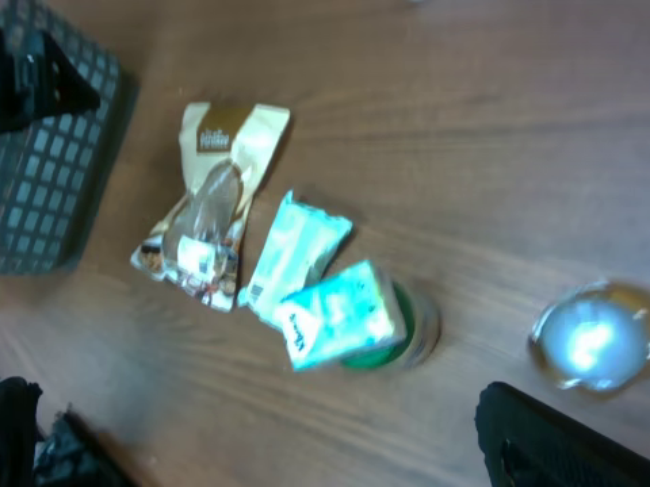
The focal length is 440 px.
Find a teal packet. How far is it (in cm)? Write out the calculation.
Pixel: (340, 319)
Edges: (284, 334), (394, 297)
Size in pixels = √((394 − 284)² + (334 − 297)²) = 116 px
Physical size ≈ 7.7 cm
Distance = focal length × physical size ÷ size in pixels = 440 × 7.7 ÷ 116 = 29.2 cm
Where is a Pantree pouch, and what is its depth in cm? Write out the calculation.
Pixel: (309, 232)
Edges: (263, 321), (318, 210)
Size in pixels = √((318 − 263)² + (321 − 210)²) = 124 px
Physical size ≈ 12.1 cm
Distance = focal length × physical size ÷ size in pixels = 440 × 12.1 ÷ 124 = 42.9 cm
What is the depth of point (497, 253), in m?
0.328
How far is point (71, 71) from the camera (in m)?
0.356
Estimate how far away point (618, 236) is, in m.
0.286
